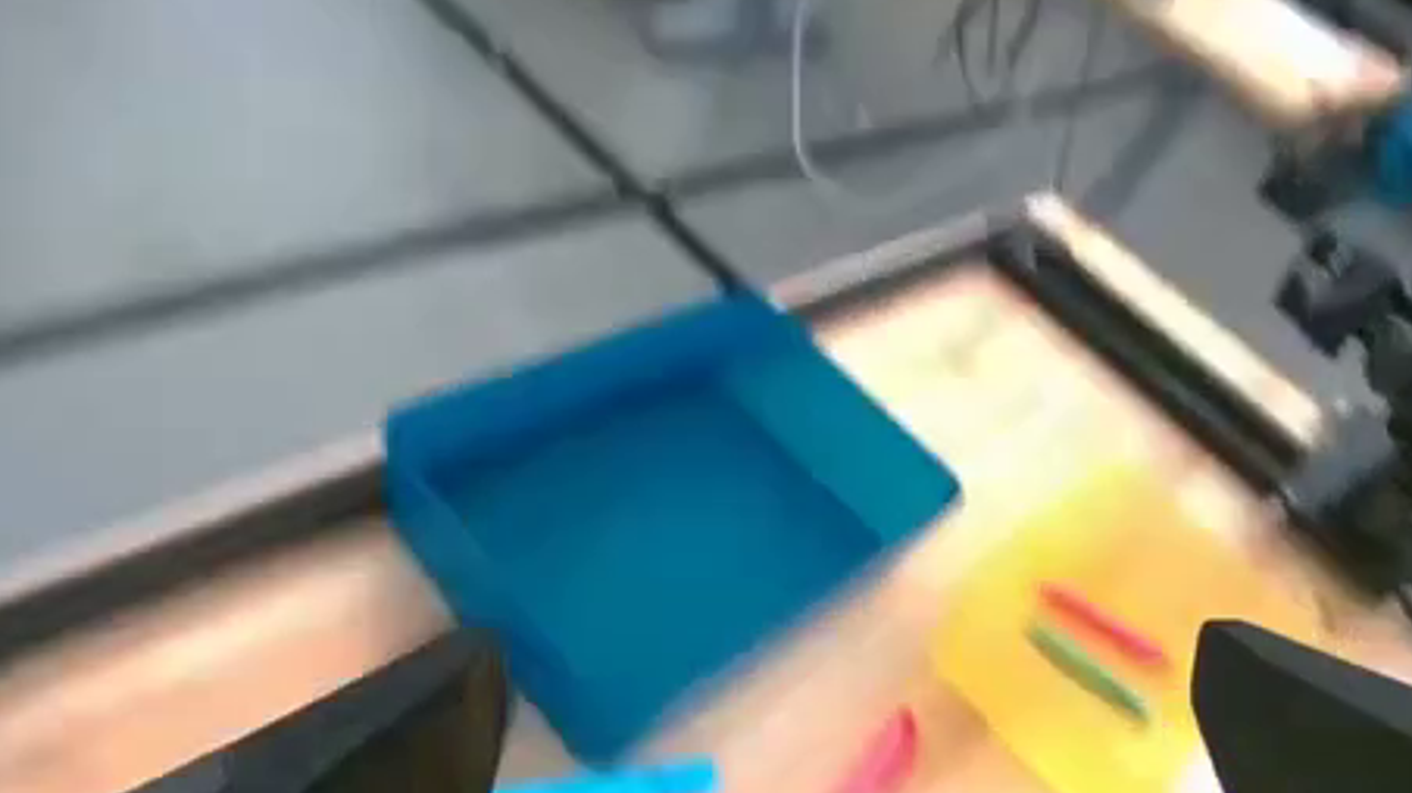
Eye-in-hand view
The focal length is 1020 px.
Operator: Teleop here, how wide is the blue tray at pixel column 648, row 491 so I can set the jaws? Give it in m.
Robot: 0.180
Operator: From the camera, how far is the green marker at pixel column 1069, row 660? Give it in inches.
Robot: 23.3
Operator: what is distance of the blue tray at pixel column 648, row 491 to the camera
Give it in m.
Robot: 0.567
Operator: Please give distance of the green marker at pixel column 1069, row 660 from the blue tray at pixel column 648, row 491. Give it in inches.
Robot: 10.4
